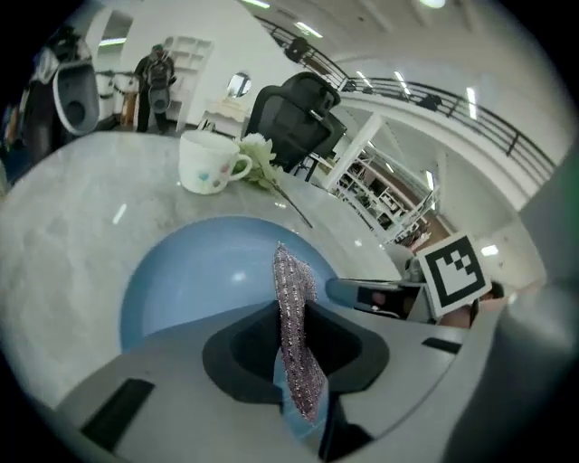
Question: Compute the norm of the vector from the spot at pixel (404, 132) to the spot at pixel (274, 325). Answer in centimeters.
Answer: 417.4 cm

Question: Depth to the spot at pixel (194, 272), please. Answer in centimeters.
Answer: 12.7 cm

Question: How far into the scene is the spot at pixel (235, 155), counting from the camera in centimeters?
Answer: 19.8 cm

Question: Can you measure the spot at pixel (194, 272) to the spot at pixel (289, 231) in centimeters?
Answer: 14.0 cm

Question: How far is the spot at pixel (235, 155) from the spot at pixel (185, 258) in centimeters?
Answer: 17.2 cm

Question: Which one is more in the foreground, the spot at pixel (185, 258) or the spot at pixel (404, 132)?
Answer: the spot at pixel (185, 258)

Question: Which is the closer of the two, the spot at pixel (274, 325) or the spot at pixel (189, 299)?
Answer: the spot at pixel (274, 325)

